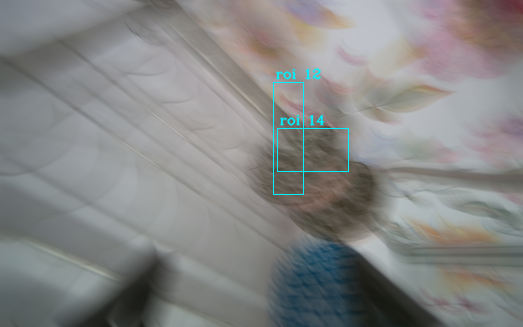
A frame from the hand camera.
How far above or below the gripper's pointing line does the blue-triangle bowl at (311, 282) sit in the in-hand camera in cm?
down 13.2 cm
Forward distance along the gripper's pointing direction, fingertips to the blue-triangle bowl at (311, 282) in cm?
approx. 6.5 cm
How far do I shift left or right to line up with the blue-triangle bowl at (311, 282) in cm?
right 6.8 cm
